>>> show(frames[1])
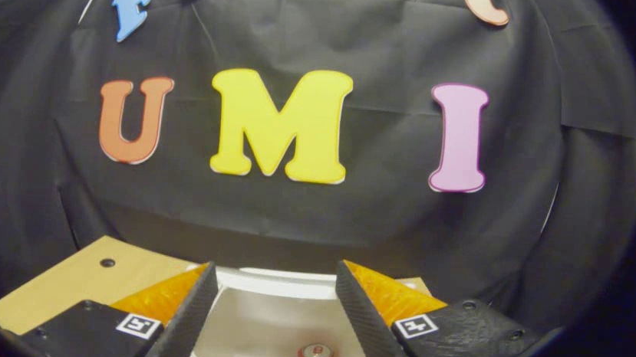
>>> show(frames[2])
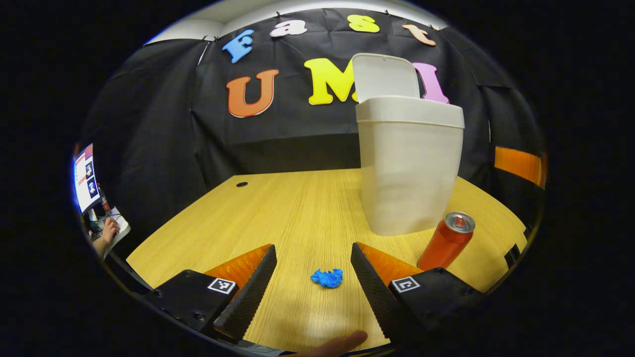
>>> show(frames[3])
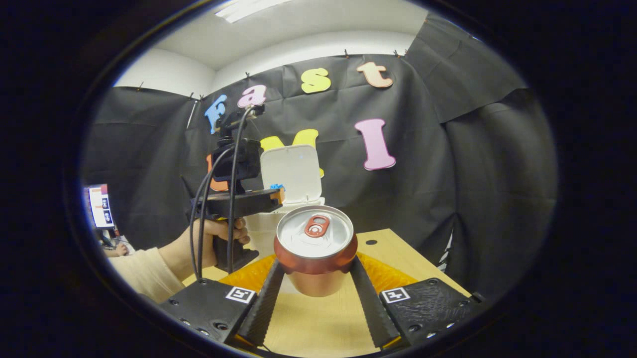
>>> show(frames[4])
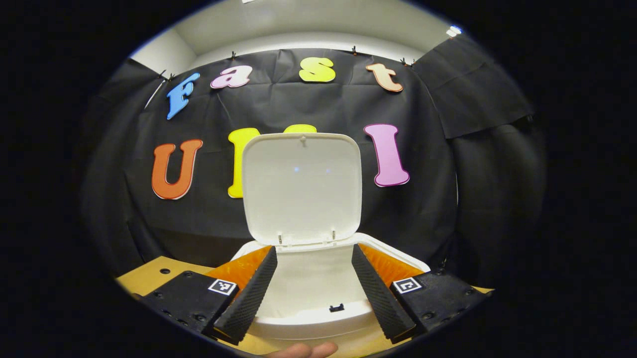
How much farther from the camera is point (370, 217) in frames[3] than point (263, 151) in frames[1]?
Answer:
19.8cm.
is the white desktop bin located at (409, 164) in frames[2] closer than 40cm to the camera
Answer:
Yes.
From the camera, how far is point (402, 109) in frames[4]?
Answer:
61.7cm.
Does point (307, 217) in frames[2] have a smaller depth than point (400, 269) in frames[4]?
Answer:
No.
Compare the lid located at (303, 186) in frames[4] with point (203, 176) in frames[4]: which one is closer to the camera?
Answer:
The lid located at (303, 186) in frames[4].
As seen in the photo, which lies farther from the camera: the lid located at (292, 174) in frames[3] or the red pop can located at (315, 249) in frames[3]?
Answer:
The lid.
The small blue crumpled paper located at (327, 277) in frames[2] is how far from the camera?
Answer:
18.8cm.
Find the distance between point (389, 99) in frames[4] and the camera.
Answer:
63.3cm.
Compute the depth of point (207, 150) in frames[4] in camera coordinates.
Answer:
47.9cm.
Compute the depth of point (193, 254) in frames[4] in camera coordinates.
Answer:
40.4cm.
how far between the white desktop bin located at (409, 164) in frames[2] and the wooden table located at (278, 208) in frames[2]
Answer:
32.7cm.
